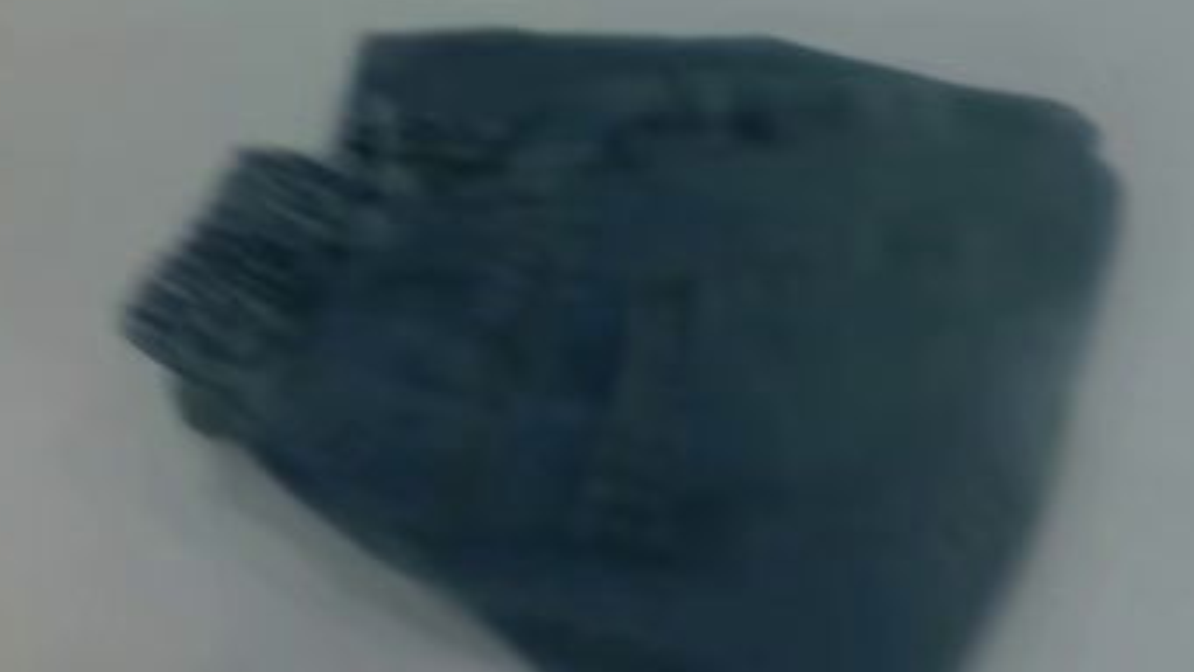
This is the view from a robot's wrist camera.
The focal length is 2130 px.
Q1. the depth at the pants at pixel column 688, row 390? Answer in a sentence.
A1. The camera sees the pants at pixel column 688, row 390 at a depth of 24.7 inches.

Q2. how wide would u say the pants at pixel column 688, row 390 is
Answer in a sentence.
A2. For the pants at pixel column 688, row 390, the width is 11.0 inches.

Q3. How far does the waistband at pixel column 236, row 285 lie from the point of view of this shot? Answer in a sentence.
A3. In camera coordinates, the waistband at pixel column 236, row 285 has a depth of 25.6 inches.

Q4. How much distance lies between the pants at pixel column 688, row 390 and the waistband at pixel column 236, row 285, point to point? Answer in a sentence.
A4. The 3D distance between the pants at pixel column 688, row 390 and the waistband at pixel column 236, row 285 comes to 5.6 inches.

